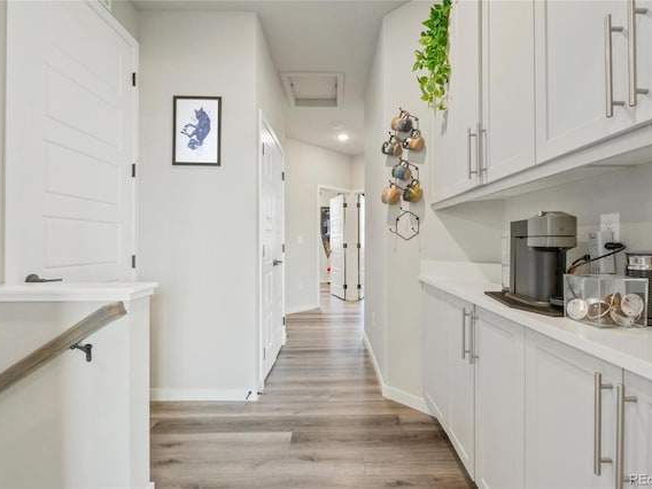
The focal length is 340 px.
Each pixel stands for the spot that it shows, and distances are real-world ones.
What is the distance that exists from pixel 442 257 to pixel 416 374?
0.84 metres

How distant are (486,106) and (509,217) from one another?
2.59 feet

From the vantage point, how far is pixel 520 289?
1341mm

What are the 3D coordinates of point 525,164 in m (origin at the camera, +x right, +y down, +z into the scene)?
(0.73, -0.29, 1.22)

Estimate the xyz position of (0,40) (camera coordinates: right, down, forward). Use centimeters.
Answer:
(-138, -87, 149)

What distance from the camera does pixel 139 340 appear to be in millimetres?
1458

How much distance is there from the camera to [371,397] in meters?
2.50

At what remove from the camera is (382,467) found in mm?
1742

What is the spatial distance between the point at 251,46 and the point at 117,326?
220 centimetres

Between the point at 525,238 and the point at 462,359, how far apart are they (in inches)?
26.0

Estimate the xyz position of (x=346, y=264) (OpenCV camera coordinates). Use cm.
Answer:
(40, 39, 657)

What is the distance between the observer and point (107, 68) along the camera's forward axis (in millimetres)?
2231

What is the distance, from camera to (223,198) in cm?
258

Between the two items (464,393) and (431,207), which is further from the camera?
(431,207)

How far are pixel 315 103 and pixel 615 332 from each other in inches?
162

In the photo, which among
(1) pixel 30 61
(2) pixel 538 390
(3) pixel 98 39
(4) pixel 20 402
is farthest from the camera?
(3) pixel 98 39

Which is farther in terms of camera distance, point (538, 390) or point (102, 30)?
point (102, 30)

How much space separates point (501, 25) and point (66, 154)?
2191mm

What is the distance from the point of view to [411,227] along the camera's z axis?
239cm

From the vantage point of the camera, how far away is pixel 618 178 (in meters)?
1.18

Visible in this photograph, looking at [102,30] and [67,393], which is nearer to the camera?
[67,393]

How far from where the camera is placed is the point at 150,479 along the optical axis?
1.71 meters

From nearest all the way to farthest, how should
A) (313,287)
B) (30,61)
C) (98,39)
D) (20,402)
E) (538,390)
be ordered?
(538,390) < (20,402) < (30,61) < (98,39) < (313,287)
